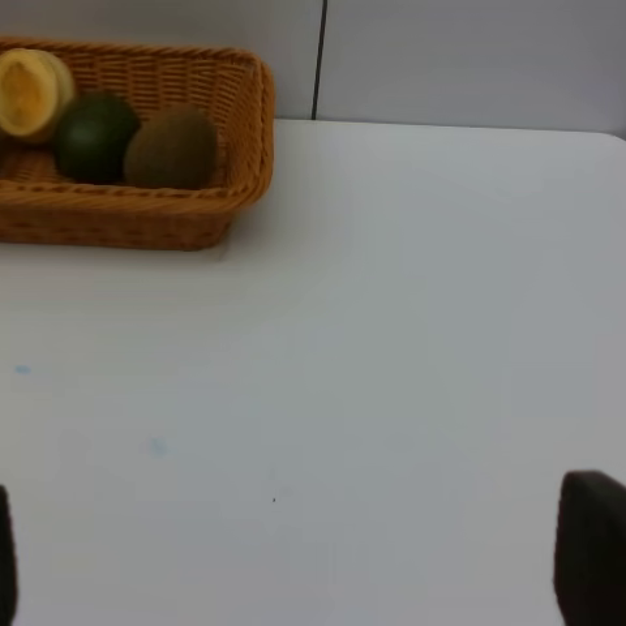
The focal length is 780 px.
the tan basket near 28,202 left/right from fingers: Left by 0.145 m
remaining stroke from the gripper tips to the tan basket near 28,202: 0.373 m
